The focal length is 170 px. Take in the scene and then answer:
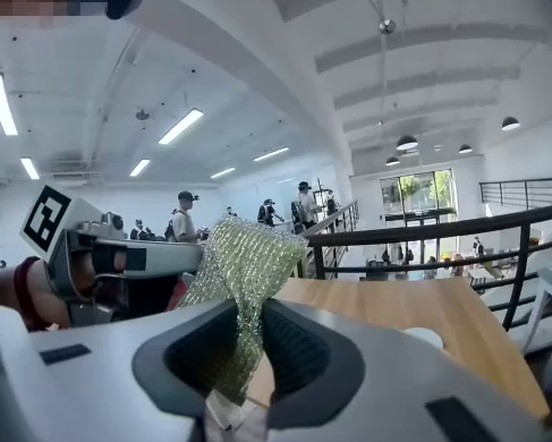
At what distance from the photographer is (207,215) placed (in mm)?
5929

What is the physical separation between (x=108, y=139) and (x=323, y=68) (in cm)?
480.5

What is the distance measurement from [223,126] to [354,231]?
13.885 feet

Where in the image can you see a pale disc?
(425, 336)

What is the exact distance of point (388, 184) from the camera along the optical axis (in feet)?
21.114

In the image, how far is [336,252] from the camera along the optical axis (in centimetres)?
225.4

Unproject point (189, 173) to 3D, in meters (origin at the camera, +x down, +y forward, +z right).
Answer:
(-1.742, 5.614, -3.140)

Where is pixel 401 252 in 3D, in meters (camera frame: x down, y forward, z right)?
(1.364, 6.684, 5.513)

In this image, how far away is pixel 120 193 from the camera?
3.774 m

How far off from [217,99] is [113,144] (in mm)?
2834

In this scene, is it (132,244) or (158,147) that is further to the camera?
(158,147)

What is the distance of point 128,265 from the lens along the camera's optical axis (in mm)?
107

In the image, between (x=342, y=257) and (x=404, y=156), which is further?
(x=404, y=156)

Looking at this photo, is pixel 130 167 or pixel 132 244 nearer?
pixel 132 244

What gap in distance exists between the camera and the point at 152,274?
0.399ft

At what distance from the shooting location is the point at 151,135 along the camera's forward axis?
3.191 m

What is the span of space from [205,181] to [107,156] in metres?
3.567

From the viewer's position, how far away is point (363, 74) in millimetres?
2629
